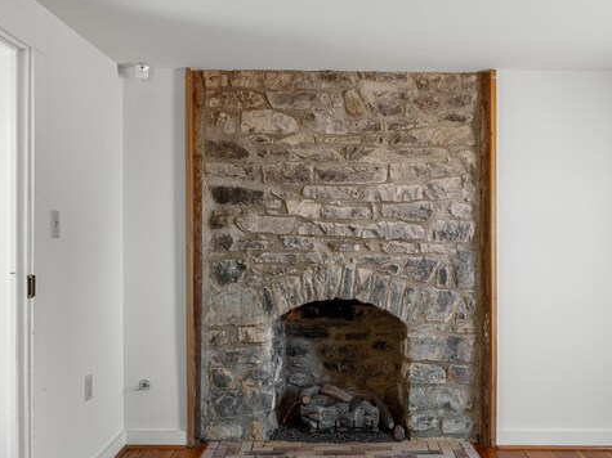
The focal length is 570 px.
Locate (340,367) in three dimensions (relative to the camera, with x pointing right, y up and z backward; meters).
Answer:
(0.23, -0.91, -3.72)

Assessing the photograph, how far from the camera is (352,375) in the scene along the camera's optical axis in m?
3.71

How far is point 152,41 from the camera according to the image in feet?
9.55

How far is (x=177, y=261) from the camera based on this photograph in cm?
337

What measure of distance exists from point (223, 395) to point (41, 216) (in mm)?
1464

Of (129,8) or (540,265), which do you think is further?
(540,265)

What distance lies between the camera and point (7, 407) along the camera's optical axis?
7.47 feet

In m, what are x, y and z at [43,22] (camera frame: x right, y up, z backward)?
(-1.08, 0.85, -2.48)

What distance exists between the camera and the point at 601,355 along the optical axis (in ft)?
10.5

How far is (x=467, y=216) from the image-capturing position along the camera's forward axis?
10.7 feet

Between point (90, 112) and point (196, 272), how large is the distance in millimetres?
1010

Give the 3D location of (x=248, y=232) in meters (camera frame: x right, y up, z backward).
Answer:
(-0.33, -0.02, -3.31)

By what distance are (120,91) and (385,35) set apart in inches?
62.5

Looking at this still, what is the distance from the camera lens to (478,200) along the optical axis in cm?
328

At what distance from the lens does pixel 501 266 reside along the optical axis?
10.7 feet

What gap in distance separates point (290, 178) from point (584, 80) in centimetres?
180

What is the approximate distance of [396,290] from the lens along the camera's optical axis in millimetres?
3255

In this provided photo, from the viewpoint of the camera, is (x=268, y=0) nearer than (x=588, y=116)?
Yes

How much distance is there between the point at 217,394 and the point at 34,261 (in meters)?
1.38

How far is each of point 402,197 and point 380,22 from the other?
105 cm

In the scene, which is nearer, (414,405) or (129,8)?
(129,8)
